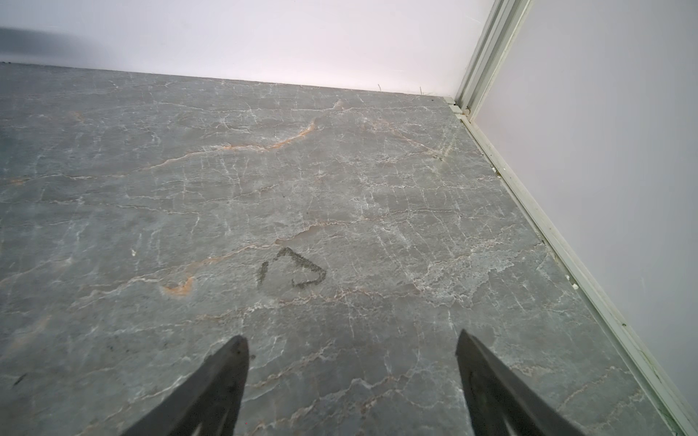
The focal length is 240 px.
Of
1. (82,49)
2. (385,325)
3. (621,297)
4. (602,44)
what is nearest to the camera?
(385,325)

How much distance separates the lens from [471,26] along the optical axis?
379mm

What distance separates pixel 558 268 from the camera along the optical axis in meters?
0.219

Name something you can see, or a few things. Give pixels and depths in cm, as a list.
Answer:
- dark scribble [295,270]: 18.5 cm

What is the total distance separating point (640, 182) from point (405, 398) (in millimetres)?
269

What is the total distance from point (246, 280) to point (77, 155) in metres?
0.213

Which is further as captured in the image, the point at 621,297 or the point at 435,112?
the point at 435,112

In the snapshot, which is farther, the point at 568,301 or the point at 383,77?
the point at 383,77

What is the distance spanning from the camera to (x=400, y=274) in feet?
0.638

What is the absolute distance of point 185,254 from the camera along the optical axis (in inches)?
7.16

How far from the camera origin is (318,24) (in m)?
0.354

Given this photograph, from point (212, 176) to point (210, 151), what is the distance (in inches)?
1.50

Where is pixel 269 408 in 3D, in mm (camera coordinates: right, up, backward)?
(-46, -101, -133)

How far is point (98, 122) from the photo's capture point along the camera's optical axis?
26.3 cm

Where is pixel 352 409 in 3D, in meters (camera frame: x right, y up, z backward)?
(0.000, -0.105, -0.138)

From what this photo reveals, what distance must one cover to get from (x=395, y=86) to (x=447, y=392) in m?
0.414

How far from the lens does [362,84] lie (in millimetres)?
416

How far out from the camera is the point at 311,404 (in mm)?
136
